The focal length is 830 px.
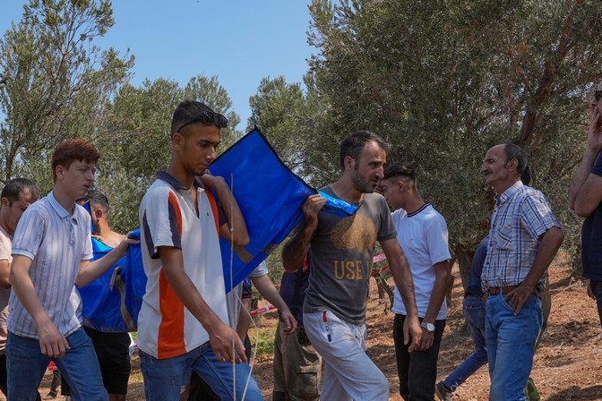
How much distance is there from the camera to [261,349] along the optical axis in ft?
49.7

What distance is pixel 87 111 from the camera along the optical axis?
13.9 m

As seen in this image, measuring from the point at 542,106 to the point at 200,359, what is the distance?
29.0ft

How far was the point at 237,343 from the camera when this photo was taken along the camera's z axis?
12.6 feet

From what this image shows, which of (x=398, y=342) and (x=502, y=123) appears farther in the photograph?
(x=502, y=123)

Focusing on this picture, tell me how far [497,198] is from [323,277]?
4.55ft

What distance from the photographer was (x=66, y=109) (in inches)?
537

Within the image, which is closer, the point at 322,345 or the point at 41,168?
the point at 322,345

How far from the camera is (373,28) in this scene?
497 inches

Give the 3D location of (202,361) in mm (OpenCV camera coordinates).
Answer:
(-504, 820, 4174)

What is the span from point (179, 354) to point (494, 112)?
30.0 ft

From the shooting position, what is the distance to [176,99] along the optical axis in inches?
976

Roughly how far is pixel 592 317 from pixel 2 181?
9.74m

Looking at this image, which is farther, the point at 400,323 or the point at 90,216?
the point at 400,323

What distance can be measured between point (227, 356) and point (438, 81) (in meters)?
9.05

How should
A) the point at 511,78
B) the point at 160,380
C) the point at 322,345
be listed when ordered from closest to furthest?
the point at 160,380 → the point at 322,345 → the point at 511,78

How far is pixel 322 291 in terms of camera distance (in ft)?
15.9

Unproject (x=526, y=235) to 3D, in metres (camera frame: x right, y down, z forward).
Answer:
(1.39, 0.22, 5.29)

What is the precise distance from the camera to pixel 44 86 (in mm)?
13414

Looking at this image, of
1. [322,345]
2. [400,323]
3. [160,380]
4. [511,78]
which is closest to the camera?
[160,380]

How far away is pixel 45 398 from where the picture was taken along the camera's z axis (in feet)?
40.3

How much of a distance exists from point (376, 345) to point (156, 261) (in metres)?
11.6

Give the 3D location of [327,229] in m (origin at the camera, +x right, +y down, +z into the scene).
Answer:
(0.15, 0.17, 4.94)
